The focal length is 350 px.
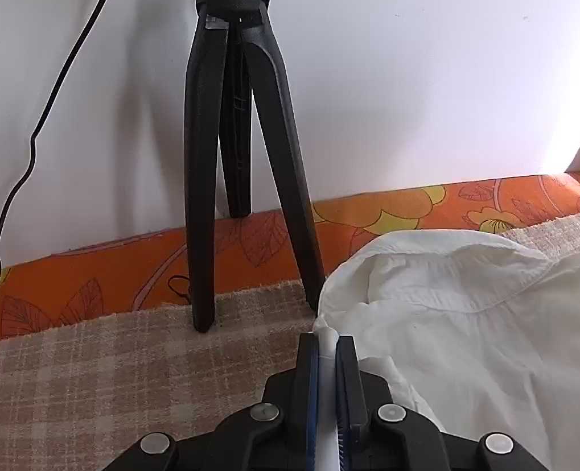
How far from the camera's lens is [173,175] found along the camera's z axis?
0.24 m

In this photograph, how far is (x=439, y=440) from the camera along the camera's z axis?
0.207 ft

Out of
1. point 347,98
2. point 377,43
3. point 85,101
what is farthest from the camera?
point 347,98

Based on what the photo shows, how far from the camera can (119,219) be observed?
0.25 metres

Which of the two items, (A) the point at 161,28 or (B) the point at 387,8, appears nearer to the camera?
(A) the point at 161,28

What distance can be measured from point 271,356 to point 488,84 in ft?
0.94

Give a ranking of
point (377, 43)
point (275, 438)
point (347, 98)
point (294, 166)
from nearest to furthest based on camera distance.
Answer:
point (275, 438) → point (294, 166) → point (377, 43) → point (347, 98)

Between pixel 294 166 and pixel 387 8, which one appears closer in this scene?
pixel 294 166

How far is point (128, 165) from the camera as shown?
0.747 ft

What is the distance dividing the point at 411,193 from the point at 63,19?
0.31 m

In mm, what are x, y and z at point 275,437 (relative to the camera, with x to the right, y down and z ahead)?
(-4, 47, 72)

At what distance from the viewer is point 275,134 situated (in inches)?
6.06

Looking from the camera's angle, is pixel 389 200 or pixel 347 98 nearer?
pixel 347 98

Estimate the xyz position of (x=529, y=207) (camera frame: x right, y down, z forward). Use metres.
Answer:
(0.247, -0.033, 0.303)

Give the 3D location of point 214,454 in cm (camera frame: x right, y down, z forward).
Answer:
(-1.7, 4.6, 6.3)

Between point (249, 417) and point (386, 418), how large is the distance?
33 millimetres

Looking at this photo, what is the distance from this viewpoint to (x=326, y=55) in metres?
0.21

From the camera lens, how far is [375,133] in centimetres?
26.7

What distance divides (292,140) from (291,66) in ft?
0.29

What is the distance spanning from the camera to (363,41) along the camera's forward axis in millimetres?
212

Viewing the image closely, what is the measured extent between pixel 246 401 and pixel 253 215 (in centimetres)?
15.7

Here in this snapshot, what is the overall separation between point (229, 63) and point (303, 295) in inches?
5.41

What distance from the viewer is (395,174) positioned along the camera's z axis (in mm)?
300
